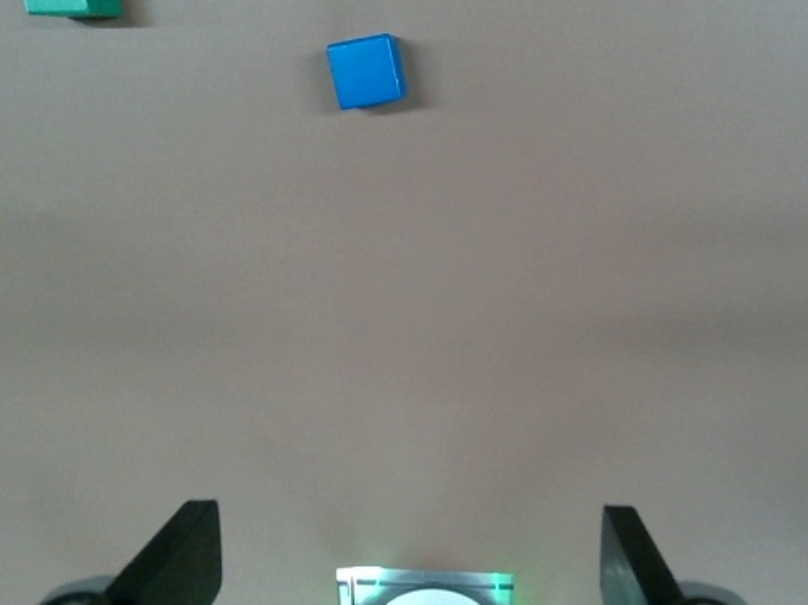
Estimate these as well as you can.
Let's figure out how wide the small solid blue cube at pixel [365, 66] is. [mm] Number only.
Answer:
52
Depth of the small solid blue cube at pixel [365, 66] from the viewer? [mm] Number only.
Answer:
498
